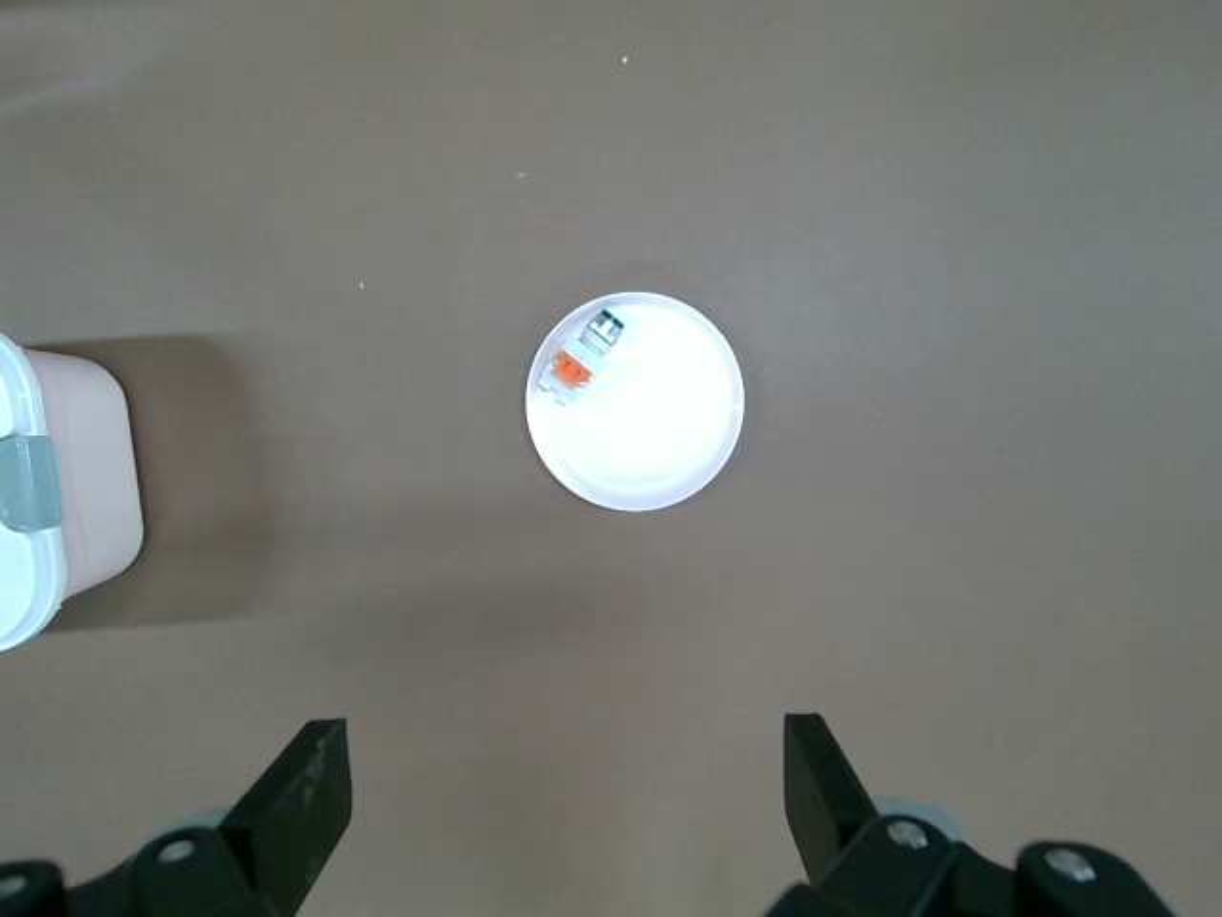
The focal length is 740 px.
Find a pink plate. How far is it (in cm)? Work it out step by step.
Position in the image: (667, 440)
Endpoints: (524, 402), (743, 402)
Apparent size = 743 - 524 = 219 px
Real size ~ 18.7 cm
Depth = focal length * real size / apparent size = 740 * 18.7 / 219 = 63.2 cm
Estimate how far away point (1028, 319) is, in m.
0.627
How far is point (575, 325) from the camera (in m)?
0.623
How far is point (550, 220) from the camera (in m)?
0.631
